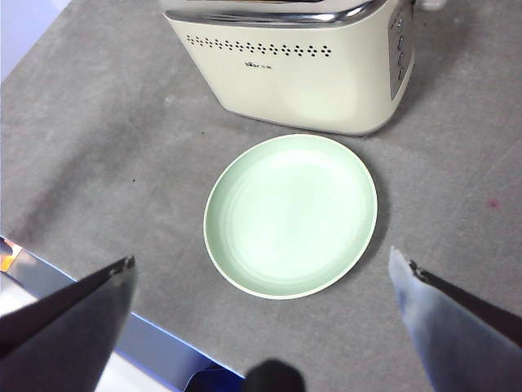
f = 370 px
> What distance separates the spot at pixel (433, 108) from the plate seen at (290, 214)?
210 mm.
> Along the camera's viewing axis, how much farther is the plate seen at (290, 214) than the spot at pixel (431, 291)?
317 mm.
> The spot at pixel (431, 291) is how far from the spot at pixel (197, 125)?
474 mm.
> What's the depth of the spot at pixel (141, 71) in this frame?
636 mm.
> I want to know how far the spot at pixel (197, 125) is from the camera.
539 mm.
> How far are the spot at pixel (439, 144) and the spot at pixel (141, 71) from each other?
492 mm.
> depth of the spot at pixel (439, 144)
411 mm.
